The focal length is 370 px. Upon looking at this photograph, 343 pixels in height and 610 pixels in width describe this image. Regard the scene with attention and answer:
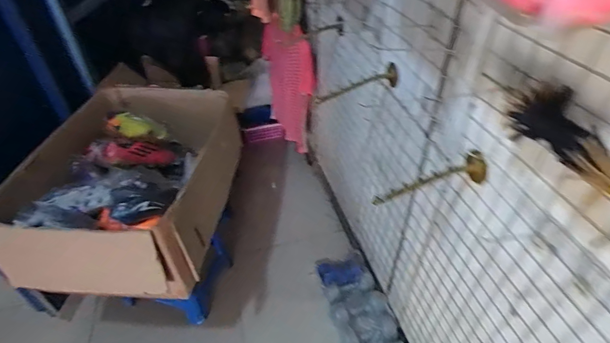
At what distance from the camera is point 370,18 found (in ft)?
3.795

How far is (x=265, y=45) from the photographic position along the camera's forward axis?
1.966 meters

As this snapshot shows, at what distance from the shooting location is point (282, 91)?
2091 mm

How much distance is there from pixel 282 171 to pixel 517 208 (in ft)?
5.703

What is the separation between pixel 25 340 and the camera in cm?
149.6

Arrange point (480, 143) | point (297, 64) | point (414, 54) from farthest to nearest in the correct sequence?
point (297, 64) > point (414, 54) > point (480, 143)

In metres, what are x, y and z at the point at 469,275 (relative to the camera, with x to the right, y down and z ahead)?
(0.421, 0.265, 0.927)

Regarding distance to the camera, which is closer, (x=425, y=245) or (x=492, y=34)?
(x=492, y=34)

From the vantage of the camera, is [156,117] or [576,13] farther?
[156,117]

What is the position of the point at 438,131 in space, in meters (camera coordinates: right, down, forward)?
(0.342, -0.102, 0.918)

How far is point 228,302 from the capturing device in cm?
167.7

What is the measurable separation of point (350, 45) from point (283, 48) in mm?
543

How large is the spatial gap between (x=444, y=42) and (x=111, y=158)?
3.774 ft

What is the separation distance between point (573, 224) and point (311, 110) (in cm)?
149.8

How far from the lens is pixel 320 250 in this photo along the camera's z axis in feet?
6.247

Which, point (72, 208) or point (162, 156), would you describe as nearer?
point (72, 208)

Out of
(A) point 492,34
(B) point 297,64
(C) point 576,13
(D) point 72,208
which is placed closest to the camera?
(C) point 576,13

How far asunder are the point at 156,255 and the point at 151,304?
76.3cm

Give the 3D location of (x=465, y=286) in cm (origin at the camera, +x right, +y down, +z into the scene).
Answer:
(42.4, 30.4, 96.5)

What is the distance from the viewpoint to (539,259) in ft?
2.207

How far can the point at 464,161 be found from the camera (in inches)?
32.95

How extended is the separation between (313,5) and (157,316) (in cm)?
153.5

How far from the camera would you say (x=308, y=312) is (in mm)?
1584
